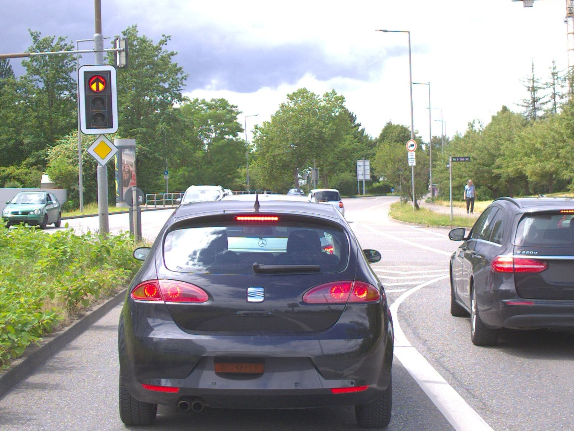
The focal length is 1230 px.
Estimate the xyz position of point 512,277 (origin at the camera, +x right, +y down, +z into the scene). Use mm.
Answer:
(2008, 547, 10991)

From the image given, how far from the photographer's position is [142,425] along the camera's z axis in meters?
7.56

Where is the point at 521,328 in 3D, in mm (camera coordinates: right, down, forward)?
(2087, 1000, 11009)

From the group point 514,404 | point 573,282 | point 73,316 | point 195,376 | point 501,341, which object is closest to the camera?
point 195,376

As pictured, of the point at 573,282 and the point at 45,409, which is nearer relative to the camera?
the point at 45,409

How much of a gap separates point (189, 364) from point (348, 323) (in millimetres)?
963

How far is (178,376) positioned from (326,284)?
3.37 ft

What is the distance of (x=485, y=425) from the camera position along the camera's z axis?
8.17 metres

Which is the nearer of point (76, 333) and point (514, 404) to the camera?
point (514, 404)

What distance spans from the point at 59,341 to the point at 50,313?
2.96ft

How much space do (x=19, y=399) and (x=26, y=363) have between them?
1.02 metres

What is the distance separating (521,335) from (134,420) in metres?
5.10

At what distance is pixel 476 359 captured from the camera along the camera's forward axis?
37.6ft

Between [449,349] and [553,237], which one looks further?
[449,349]

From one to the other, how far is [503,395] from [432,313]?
6.26 meters

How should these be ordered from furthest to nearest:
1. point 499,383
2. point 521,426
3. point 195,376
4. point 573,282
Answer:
point 573,282 > point 499,383 > point 521,426 > point 195,376

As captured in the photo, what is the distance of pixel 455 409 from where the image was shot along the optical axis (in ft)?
28.6

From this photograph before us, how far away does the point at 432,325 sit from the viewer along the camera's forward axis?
46.9ft

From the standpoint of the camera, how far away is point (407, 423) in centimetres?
822

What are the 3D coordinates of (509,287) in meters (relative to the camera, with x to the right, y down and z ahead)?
(1.99, 0.64, 11.02)

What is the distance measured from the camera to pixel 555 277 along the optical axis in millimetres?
10932

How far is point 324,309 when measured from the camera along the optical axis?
23.9 feet

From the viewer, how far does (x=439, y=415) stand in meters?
8.53
